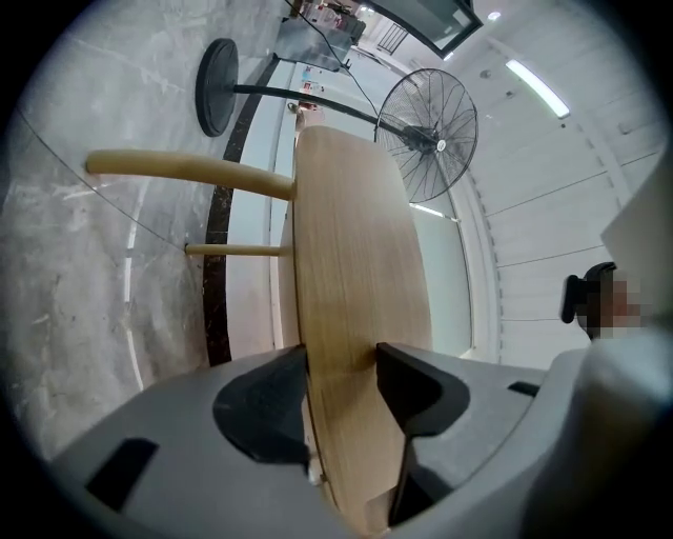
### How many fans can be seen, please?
One fan.

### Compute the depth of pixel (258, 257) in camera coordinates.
About 636 mm.

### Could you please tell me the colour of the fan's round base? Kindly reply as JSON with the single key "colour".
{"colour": "black"}

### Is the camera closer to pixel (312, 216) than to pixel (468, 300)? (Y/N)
Y.

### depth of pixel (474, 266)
About 1704 mm.

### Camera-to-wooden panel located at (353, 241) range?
About 106 mm.

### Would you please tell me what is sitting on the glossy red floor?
The floor is grey, not red.

